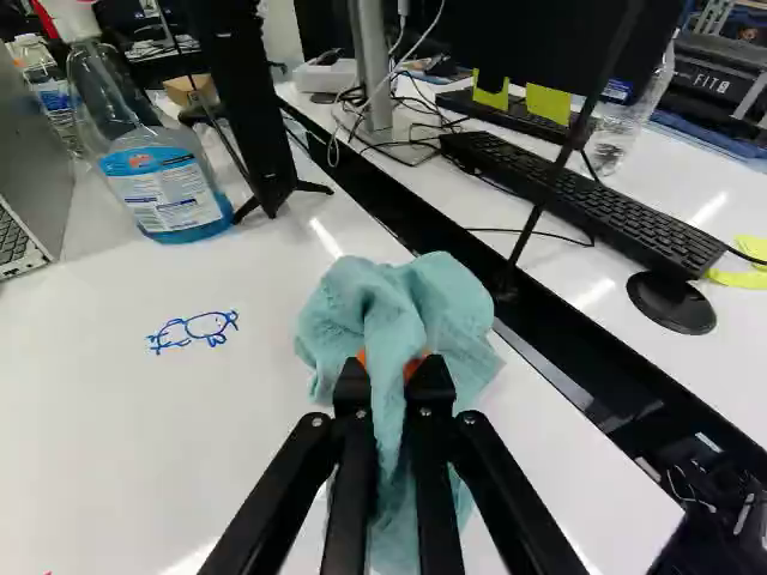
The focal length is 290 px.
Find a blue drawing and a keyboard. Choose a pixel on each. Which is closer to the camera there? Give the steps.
Blue drawing: at (194, 330), depth ≈ 29.2 cm
Keyboard: at (575, 198), depth ≈ 39.7 cm
Compare the depths: 29.2 < 39.7
Closer to the camera: blue drawing
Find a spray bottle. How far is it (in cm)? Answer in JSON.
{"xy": [163, 180], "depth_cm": 31.8}
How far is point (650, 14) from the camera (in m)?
0.27
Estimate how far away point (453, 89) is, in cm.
80.0
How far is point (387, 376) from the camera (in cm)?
13.1
